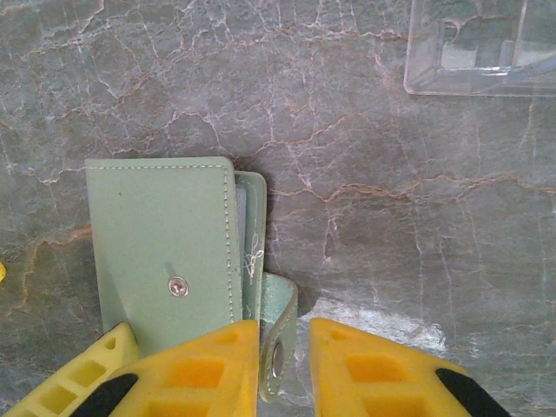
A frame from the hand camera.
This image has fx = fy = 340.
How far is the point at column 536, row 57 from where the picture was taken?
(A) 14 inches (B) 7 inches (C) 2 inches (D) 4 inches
D

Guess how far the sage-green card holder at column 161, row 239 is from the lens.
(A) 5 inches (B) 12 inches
A

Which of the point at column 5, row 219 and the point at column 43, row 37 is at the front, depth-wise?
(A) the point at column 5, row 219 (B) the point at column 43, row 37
B

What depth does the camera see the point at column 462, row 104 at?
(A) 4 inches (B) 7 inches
A

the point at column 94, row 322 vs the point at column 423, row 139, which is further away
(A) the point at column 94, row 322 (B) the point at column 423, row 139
A

